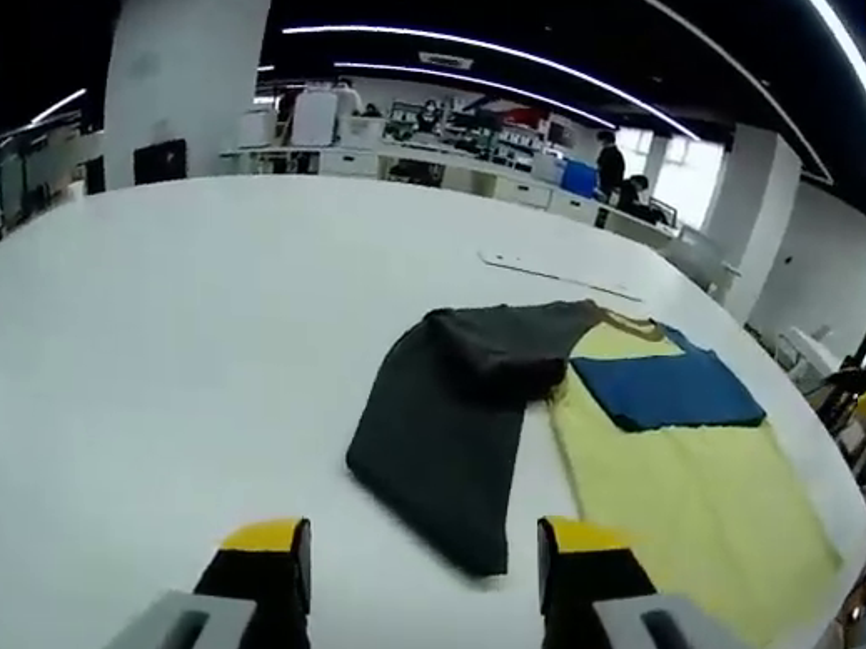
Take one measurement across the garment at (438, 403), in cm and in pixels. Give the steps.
Actual size ≈ 10.4 cm
Edge pixels: (376, 380), (520, 434)
Apparent size = √((520 - 376)² + (434 - 380)²) = 154 px
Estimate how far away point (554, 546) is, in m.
0.087
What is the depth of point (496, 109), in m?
4.628
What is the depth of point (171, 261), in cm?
38.3
